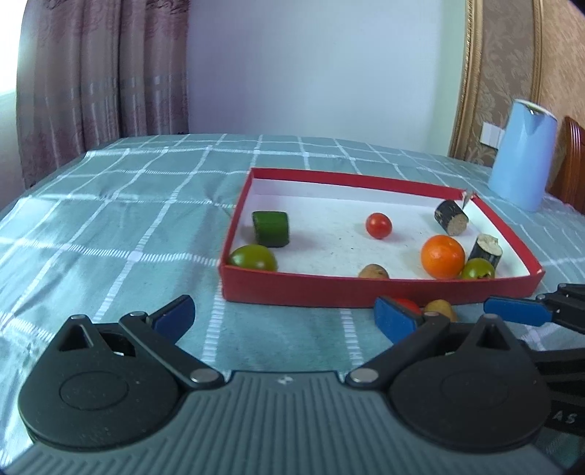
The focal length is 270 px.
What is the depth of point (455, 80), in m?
0.802
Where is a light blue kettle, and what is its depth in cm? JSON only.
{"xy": [508, 182], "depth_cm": 43.3}
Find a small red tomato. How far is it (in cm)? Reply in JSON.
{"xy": [378, 225], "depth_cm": 25.8}
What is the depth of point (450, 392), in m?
0.045
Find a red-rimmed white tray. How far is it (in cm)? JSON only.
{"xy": [328, 206], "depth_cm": 31.7}
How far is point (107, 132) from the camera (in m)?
0.725
